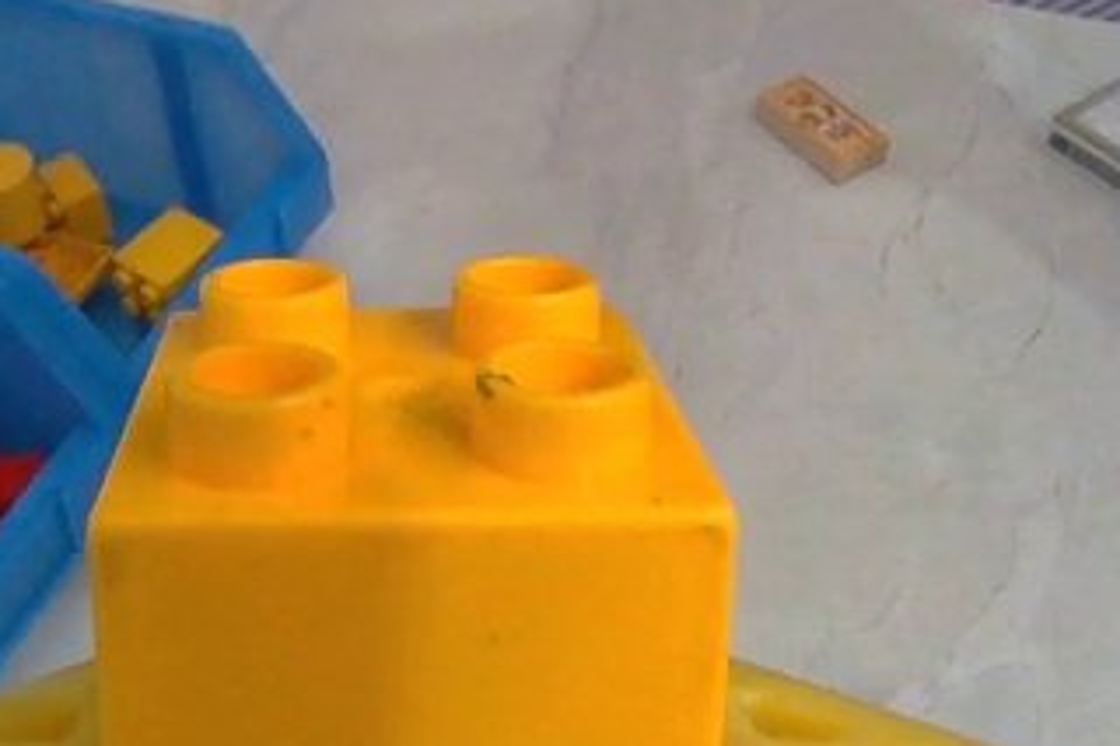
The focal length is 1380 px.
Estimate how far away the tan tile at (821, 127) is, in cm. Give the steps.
Actual size: about 6.5 cm
Edge pixels: (770, 87), (874, 170)
Size in the image = sqrt((874 - 770)^2 + (170 - 87)^2) = 133 px
Distance = focal length * actual size / size in the image = 1380 * 6.5 / 133 = 67.4 cm
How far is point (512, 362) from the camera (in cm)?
7.6
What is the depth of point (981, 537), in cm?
49.5
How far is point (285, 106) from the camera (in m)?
0.583
